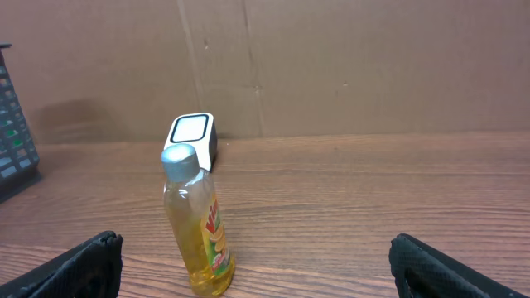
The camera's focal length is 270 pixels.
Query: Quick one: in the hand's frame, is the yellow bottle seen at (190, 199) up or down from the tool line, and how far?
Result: It's 2.7 inches down in the gripper's frame.
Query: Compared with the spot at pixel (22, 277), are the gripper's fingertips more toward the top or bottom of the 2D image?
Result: The gripper's fingertips are nearer the top of the 2D image than the spot at pixel (22, 277).
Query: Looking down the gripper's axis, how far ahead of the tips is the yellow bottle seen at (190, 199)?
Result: 5.0 inches more.
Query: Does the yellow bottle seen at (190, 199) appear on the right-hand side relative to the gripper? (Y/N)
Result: N
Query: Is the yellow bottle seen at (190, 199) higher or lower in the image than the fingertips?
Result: The yellow bottle seen at (190, 199) is higher in the image.
